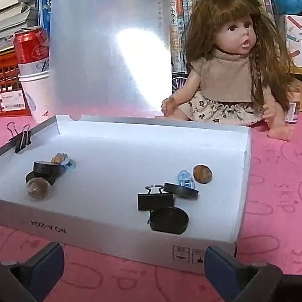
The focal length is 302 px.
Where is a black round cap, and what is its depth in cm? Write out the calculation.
Location: (167, 220)
Opposite edges: (149, 216), (188, 222)
Span in pixels = sqrt((188 - 149)^2 + (222 - 216)^2) = 39 px
Real span: about 3.5 cm
Distance = focal length * real span / span in pixels = 302 * 3.5 / 39 = 27.1 cm
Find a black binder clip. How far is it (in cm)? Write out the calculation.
Location: (155, 199)
Opposite edges: (137, 199), (173, 195)
Span in pixels = sqrt((173 - 137)^2 + (199 - 195)^2) = 36 px
Real span: about 3.4 cm
Distance = focal length * real span / span in pixels = 302 * 3.4 / 36 = 28.5 cm
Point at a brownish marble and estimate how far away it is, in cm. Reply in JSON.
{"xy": [37, 187], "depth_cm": 31.3}
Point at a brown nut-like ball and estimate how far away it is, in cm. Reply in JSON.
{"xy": [201, 173], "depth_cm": 31.2}
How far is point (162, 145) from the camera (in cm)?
40.4
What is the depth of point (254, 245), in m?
0.236
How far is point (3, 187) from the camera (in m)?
0.340
